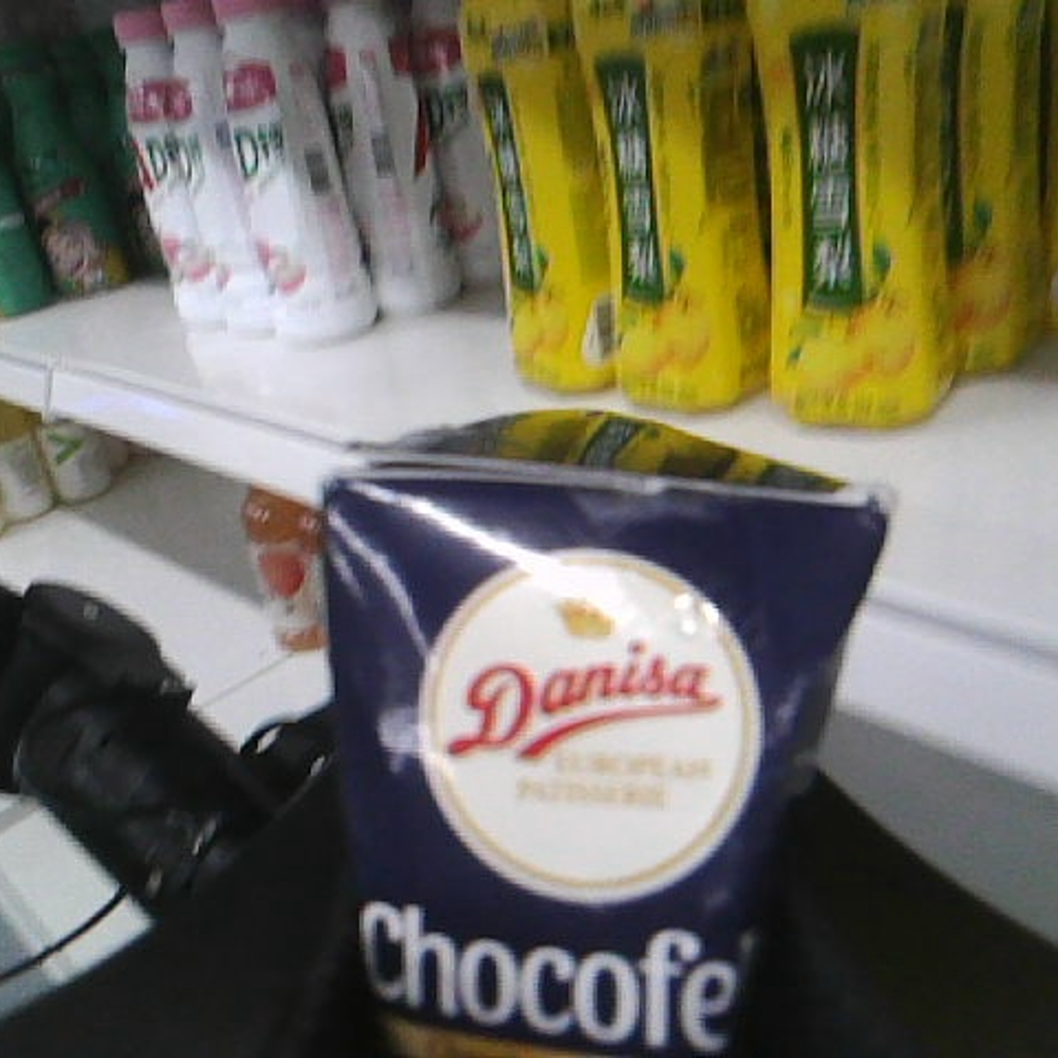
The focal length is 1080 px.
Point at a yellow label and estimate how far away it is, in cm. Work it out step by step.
Position in the image: (666, 65)
Opposite edges: (610, 207), (757, 195)
Size in the image = √((757 − 610)² + (207 − 195)²) = 147 px
True size ≈ 5.8 cm
Distance = focal length × true size / size in the image = 1080 × 5.8 / 147 = 42.6 cm
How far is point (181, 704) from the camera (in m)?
0.402
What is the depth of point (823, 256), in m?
0.384
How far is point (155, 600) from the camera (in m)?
0.933
